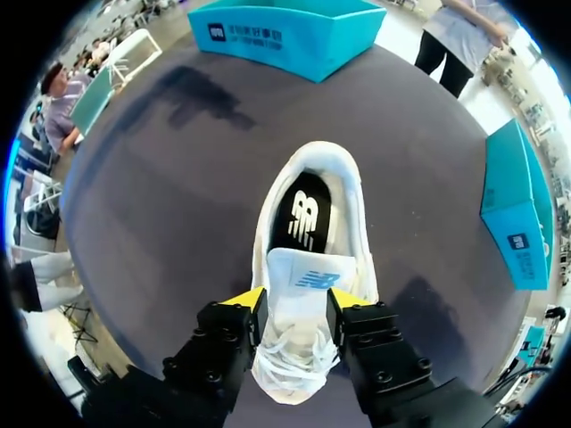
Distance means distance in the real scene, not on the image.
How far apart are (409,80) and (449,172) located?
0.805ft

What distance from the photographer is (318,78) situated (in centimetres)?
26.0

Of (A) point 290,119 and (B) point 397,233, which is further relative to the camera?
(A) point 290,119

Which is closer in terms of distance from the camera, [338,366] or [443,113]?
[338,366]

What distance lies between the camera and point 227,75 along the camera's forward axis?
0.890ft

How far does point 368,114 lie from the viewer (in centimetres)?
26.4

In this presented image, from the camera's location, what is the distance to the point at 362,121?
0.260 m

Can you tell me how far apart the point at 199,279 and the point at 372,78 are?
0.467 m

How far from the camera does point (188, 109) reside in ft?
0.837

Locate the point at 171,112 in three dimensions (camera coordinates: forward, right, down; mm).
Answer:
(254, -240, -202)

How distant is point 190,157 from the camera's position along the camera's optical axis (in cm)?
23.9

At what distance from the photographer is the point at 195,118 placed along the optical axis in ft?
0.825

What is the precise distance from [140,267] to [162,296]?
0.201ft

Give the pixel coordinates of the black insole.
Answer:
[303, 214]

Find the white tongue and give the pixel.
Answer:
(303, 278)

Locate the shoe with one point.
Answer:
(307, 178)

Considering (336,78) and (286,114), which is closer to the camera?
(286,114)

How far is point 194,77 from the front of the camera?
0.272m

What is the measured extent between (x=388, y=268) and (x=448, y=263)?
0.409 ft

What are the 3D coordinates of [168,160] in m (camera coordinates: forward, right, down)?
(0.238, -0.208, -0.095)
